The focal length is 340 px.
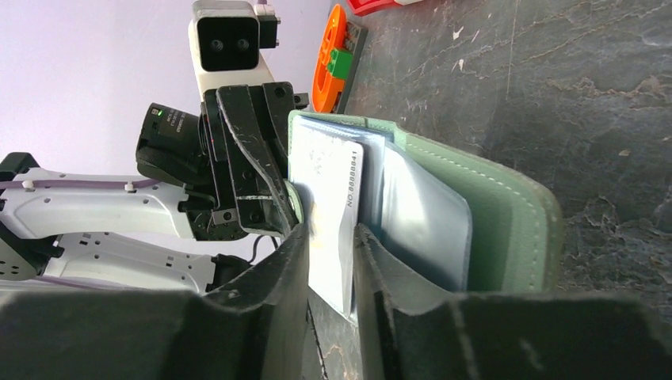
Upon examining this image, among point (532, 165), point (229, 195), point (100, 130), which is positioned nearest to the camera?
point (532, 165)

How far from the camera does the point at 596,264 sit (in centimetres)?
12.1

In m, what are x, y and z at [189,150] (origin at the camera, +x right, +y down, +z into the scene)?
(-0.129, -0.036, 0.304)

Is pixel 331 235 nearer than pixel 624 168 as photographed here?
No

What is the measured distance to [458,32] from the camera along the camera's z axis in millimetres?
224

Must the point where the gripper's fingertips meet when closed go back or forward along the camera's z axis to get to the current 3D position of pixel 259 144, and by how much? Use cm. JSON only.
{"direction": "forward", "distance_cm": 5.8}

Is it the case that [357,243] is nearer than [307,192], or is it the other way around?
[357,243]

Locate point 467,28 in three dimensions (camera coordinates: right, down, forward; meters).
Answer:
(0.084, -0.104, 0.216)

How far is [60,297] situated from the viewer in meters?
0.034

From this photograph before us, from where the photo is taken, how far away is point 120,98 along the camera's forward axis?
700 millimetres

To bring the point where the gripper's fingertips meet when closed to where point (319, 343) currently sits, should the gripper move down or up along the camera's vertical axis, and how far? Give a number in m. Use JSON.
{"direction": "down", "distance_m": 0.169}

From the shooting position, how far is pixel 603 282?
118mm

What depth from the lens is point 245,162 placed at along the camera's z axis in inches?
9.04

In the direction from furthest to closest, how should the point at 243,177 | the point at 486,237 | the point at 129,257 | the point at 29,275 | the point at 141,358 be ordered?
1. the point at 129,257
2. the point at 29,275
3. the point at 243,177
4. the point at 486,237
5. the point at 141,358

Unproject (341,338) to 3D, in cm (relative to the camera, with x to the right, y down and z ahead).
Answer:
(0.8, 15.1, 34.9)

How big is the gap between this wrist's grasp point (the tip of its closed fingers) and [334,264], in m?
0.024

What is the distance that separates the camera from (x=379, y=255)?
0.345ft

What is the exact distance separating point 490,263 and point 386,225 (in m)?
0.042

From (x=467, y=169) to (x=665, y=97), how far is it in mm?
65

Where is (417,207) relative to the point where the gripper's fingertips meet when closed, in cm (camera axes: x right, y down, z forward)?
(3.2, -1.1, -2.5)

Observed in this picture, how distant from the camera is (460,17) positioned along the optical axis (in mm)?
224

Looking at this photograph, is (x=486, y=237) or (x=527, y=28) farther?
(x=527, y=28)

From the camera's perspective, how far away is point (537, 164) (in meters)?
0.151

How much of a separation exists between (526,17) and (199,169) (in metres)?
0.271

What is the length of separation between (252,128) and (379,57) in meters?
0.204

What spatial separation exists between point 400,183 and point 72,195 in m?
0.360

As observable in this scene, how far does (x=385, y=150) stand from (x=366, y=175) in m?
0.014
